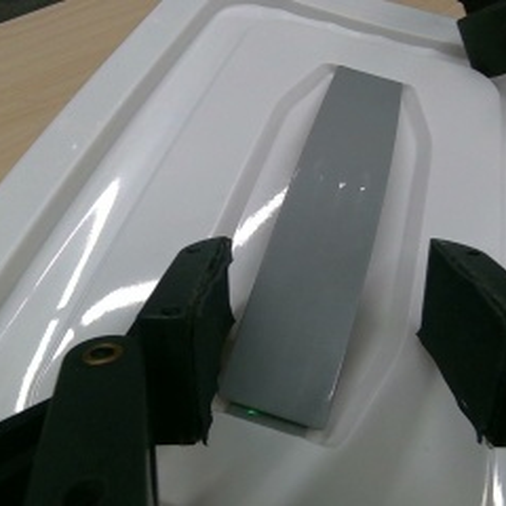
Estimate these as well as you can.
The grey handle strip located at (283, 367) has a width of 1.0 inches.
